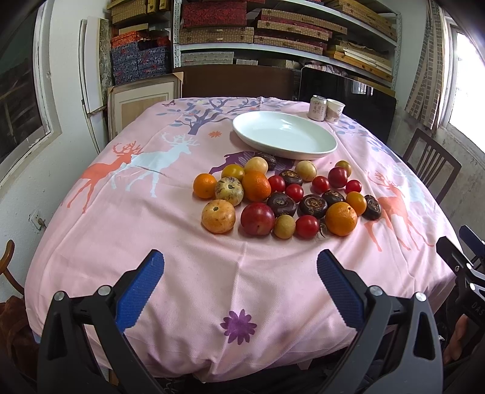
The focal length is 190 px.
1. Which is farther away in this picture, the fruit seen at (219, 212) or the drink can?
The drink can
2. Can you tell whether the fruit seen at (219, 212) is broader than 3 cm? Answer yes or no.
Yes
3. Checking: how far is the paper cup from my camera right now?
Around 56.1 cm
